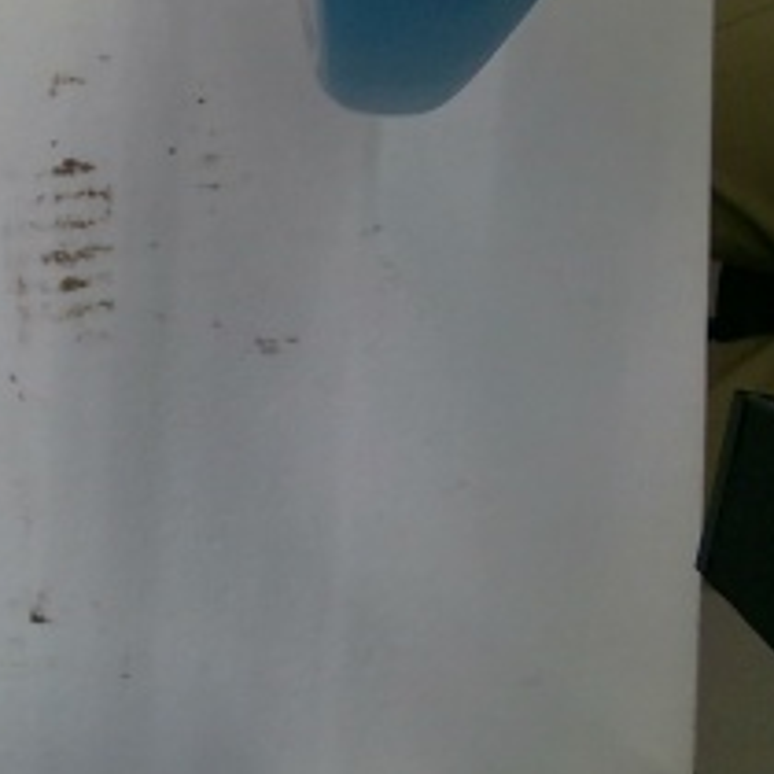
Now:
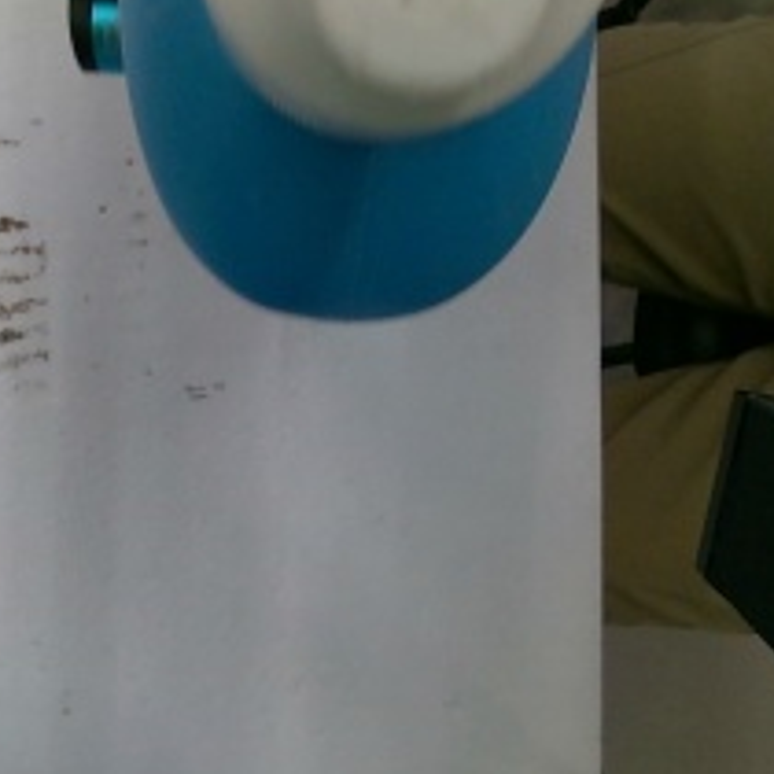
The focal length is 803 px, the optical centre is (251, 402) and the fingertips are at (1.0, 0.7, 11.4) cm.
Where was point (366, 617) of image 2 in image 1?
[441, 588]
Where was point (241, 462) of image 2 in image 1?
[313, 420]
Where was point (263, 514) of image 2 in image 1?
[335, 476]
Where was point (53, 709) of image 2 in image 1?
[113, 672]
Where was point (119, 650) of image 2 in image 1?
[181, 614]
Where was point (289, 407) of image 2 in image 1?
[365, 363]
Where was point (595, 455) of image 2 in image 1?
[698, 417]
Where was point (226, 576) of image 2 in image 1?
[294, 540]
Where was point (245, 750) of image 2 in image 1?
[309, 722]
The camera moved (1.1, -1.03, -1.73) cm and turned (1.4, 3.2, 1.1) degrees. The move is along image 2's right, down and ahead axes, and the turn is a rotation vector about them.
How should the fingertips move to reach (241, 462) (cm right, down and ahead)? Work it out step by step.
Same point in image 1: (313, 420)
Lens distortion: small
Without the rotation = (313, 420) rotated by (-1.4, -3.2, -1.1) degrees = (269, 439)
Shift in x = 269 - 241 = 28 px
Pixels from centre = 269 - 251 = 18 px
Depth = (focal length * move right - pixels from centre * move ahead) / shift = (803 * 1.1 - 18 * (-1.73)) / 28 = (883.3 - (-31.14)) / 28 = 914.44 / 28 = 32.7 cm
Right of the camera = (x - centre x) * depth / focal length = (241 - 251) * 32.7 / 803 = -0.4 cm
Down from the camera = (y - centre y) * depth / focal length = (462 - 402) * 32.7 / 803 = 2.4 cm
From the fingertips = (right, down, depth) - fingertips = (-0.4, 2.4, 32.7) - (1.0, 0.7, 11.4) = (-1.4, 1.7, 21.3) cm
Is that point where the fingertips would close? no
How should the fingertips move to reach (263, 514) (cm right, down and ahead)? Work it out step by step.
Same point in image 1: (335, 476)
Lens distortion: small
Without the rotation = (335, 476) rotated by (-1.4, -3.2, -1.1) degrees = (292, 494)
Shift in x = 292 - 263 = 29 px
Pixels from centre = 292 - 251 = 41 px
Depth = (focal length * move right - pixels from centre * move ahead) / shift = (803 * 1.1 - 41 * (-1.73)) / 29 = (883.3 - (-70.93)) / 29 = 954.23 / 29 = 32.9 cm
Right of the camera = (x - centre x) * depth / focal length = (263 - 251) * 32.9 / 803 = 0.5 cm
Down from the camera = (y - centre y) * depth / focal length = (514 - 402) * 32.9 / 803 = 4.6 cm
From the fingertips = (right, down, depth) - fingertips = (0.5, 4.6, 32.9) - (1.0, 0.7, 11.4) = (-0.5, 3.9, 21.5) cm
Is that point where the fingertips would close? no
